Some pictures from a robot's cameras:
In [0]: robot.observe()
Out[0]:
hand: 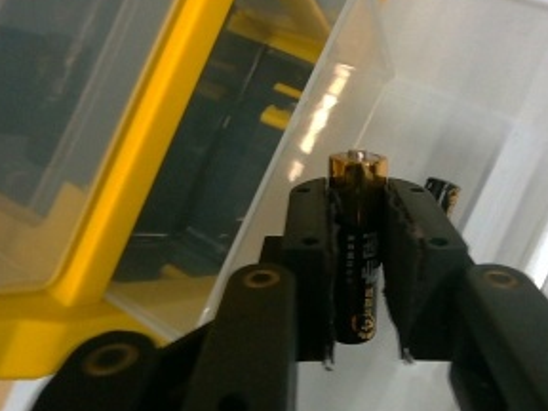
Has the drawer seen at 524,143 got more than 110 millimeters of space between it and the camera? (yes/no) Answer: Yes.
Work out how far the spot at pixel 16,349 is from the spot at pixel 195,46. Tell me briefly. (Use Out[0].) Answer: roughly 86 millimeters
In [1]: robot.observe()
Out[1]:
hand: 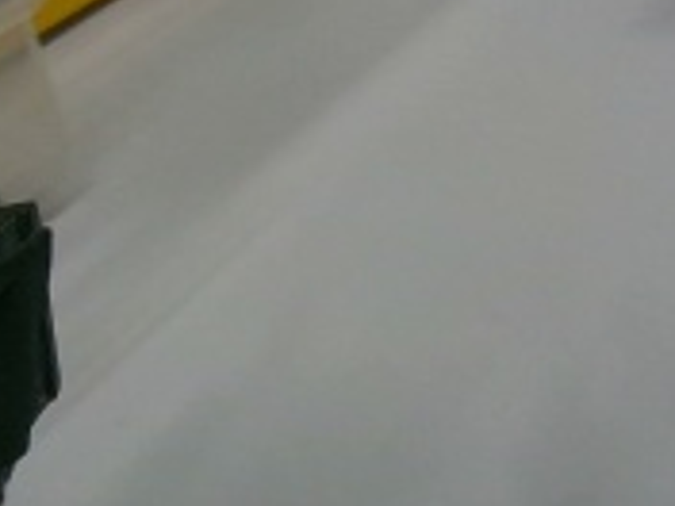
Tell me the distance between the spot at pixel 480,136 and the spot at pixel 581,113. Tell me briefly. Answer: roughly 42 millimeters
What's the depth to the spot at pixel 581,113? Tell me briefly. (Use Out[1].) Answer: It's about 318 millimeters away.
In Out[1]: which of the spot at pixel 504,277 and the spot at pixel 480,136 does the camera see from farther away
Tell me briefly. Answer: The spot at pixel 480,136 is more distant.
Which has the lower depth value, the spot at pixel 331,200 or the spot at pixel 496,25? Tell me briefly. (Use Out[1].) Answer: I'd say the spot at pixel 331,200.
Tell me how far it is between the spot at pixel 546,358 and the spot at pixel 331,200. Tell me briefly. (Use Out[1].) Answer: approx 93 millimeters
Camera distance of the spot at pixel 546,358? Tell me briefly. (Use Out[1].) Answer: That's 247 millimeters.
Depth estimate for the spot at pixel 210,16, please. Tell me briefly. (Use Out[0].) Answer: That's 112 millimeters.
